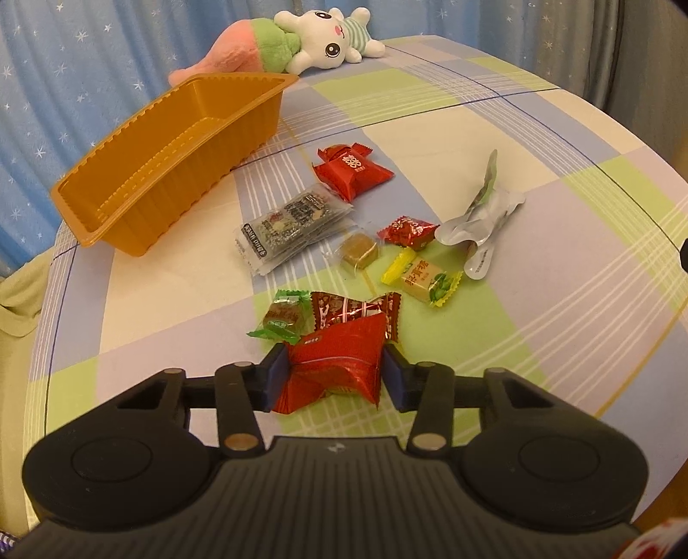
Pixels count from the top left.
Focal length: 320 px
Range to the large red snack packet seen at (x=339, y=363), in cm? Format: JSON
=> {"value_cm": 13.4}
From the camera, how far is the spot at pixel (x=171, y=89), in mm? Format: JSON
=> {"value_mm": 361}
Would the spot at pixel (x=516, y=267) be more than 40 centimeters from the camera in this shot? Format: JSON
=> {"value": false}
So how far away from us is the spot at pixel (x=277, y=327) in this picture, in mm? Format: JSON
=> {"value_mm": 179}
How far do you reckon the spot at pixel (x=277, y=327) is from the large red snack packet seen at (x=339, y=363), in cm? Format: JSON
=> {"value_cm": 5.7}
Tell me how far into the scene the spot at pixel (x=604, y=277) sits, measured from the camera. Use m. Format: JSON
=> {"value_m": 0.177}
